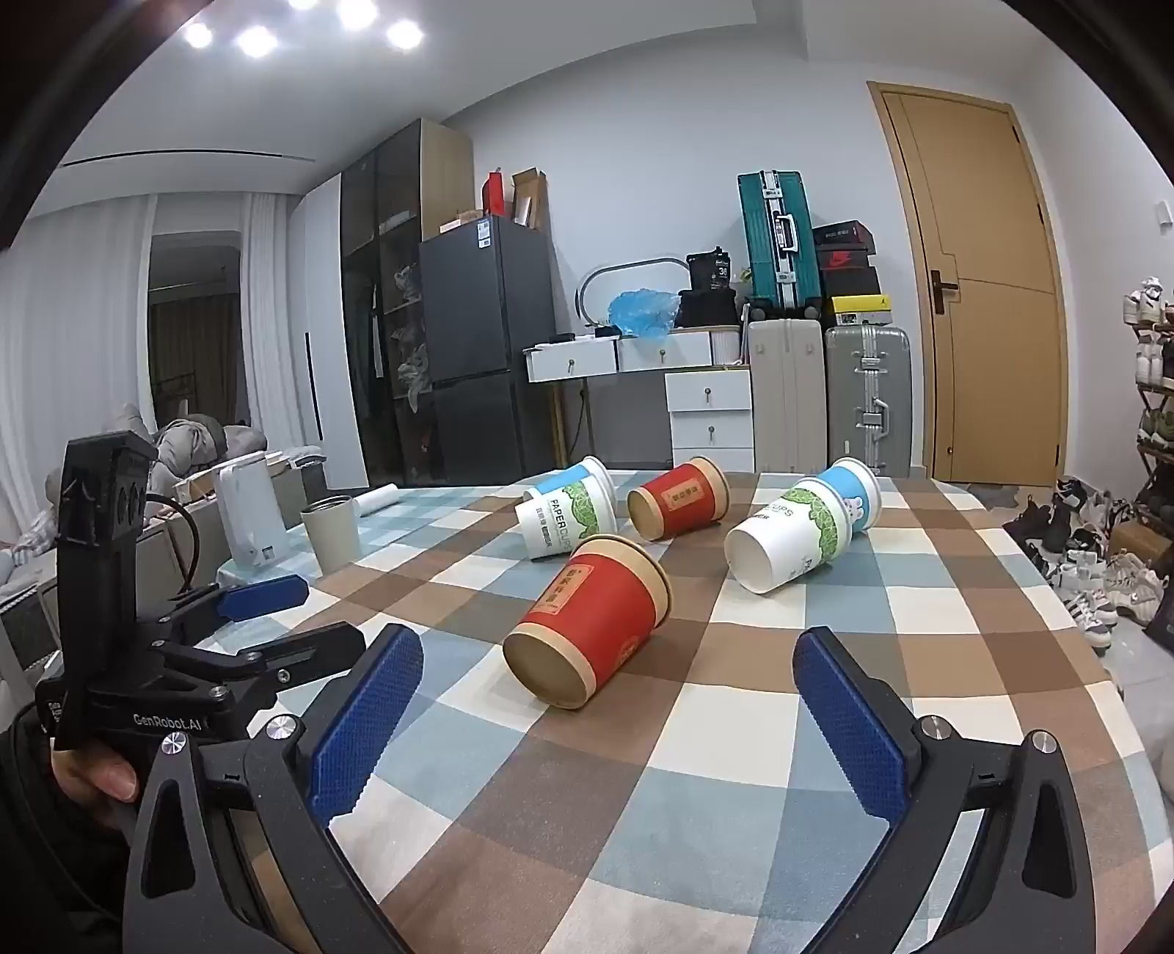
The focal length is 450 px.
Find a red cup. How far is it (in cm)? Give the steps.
Position in the image: (609, 597)
Edges: (532, 692), (646, 552)
Apparent span = sqrt((646 - 532)^2 + (692 - 552)^2) = 181 px
True span ≈ 10.3 cm
Depth = focal length * true span / apparent span = 450 * 10.3 / 181 = 25.6 cm
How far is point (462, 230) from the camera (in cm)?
184.4
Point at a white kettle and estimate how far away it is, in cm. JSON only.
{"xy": [254, 528], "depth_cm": 69.9}
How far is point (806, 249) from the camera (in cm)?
145.8
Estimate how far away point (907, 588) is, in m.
0.292
